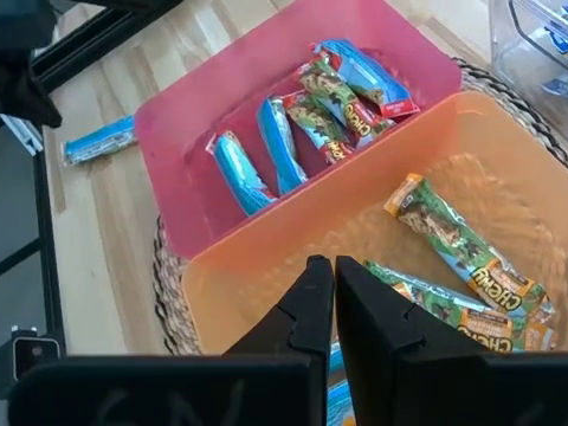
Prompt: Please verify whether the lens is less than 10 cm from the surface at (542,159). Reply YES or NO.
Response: NO

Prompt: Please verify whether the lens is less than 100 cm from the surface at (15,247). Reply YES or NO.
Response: NO

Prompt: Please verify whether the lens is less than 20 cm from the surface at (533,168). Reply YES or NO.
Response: NO

